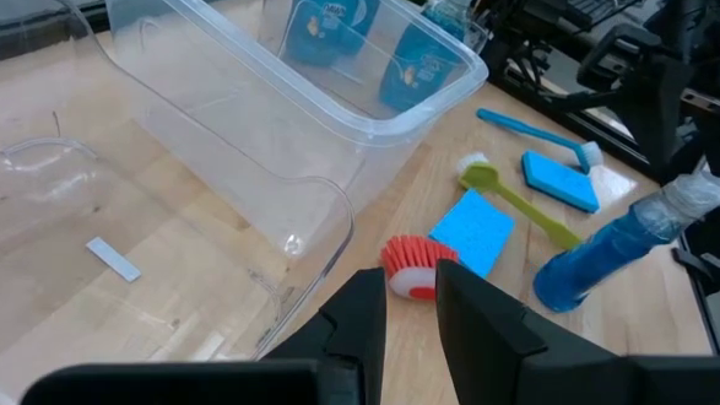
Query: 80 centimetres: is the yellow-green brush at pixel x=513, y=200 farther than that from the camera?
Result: No.
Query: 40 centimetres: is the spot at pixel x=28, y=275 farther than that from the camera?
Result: No.
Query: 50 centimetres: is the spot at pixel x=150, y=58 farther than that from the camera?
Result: No.
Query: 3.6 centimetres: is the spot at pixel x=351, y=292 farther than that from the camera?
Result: Yes.
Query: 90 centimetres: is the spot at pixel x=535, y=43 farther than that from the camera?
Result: No.
